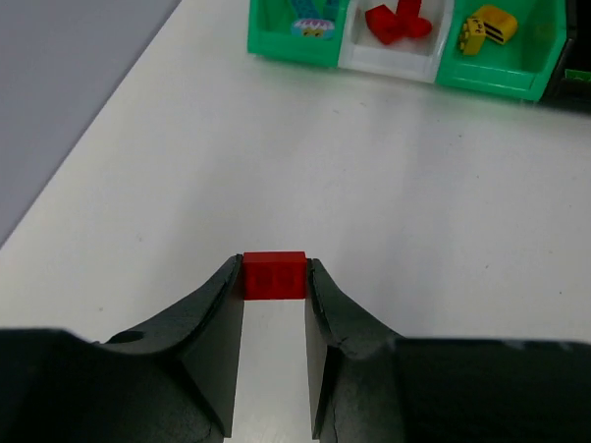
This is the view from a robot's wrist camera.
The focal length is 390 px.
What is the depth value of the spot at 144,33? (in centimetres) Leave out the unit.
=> 54.1
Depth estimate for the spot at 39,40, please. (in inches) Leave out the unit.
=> 15.4
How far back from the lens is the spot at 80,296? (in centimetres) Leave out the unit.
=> 39.1
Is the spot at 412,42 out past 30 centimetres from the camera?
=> Yep
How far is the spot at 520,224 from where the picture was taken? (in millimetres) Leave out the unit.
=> 407
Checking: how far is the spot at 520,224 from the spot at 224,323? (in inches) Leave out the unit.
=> 15.8
